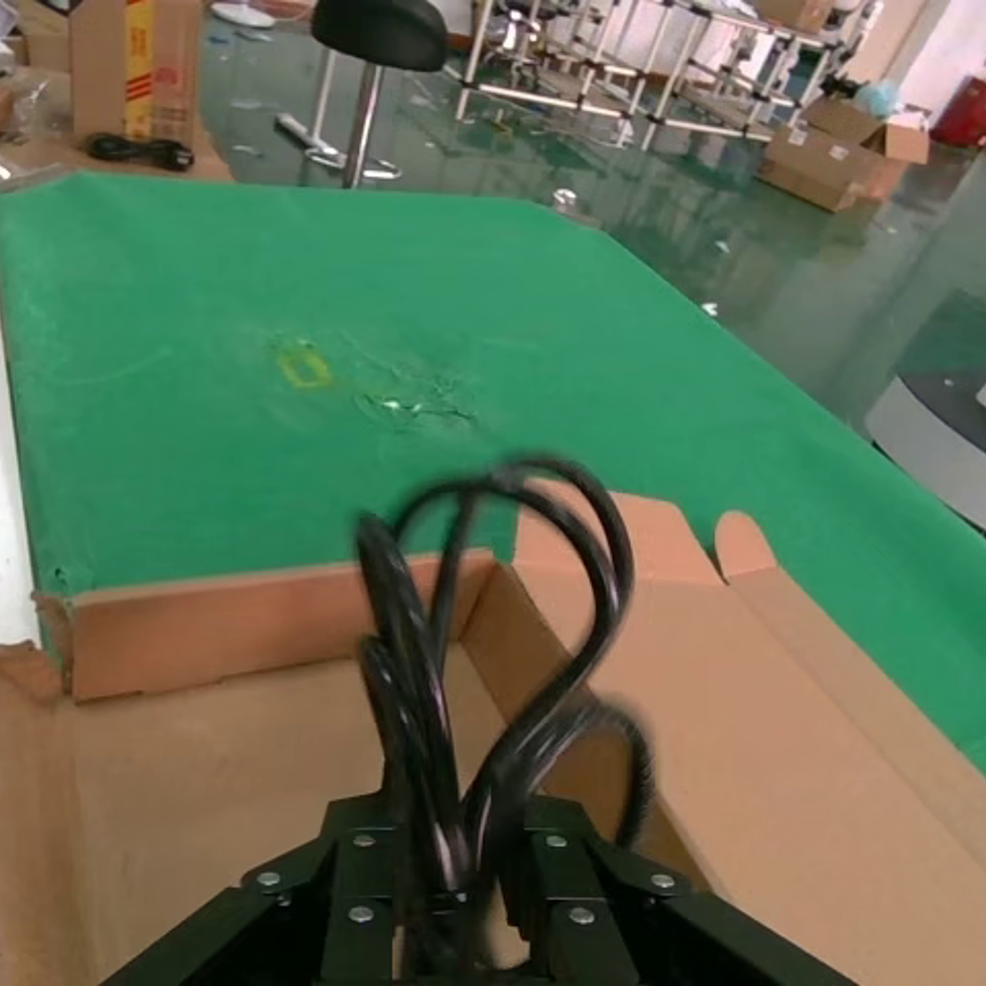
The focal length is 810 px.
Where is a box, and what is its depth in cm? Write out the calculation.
Position in the image: (134, 50)
Edges: (72, 72), (196, 72)
Size in the image = 196 - 72 = 124 px
Real size: about 21.9 cm
Depth = focal length * real size / size in the image = 810 * 21.9 / 124 = 143.1 cm
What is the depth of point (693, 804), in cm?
28.6
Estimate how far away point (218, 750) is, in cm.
30.2
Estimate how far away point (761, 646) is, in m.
0.421
